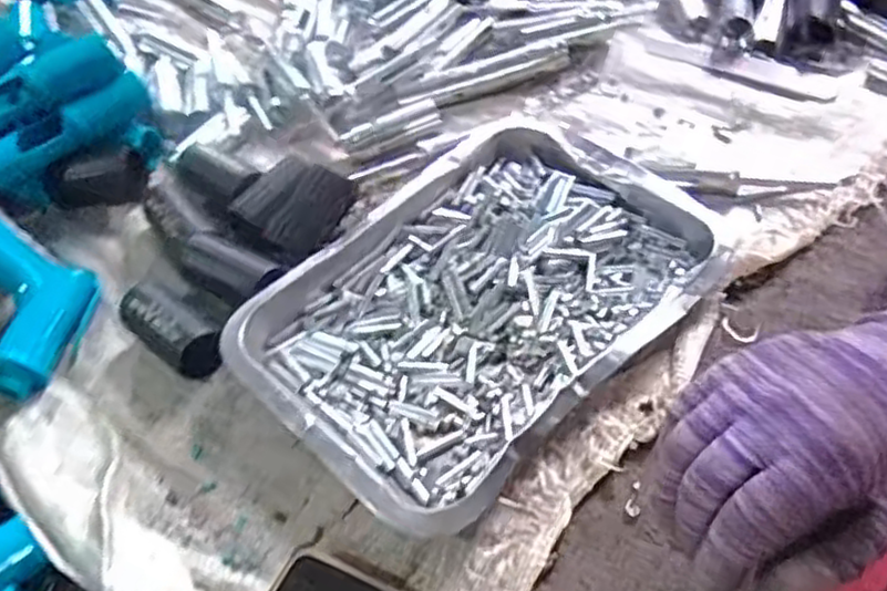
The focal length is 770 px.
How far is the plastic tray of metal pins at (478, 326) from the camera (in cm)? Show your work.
Edge pixels: (327, 471), (639, 166)
Actual size ≈ 24.6 cm
Size in pixels = √((639 - 327)² + (471 - 166)²) = 436 px
Distance = focal length · actual size / size in pixels = 770 · 24.6 / 436 = 43.4 cm
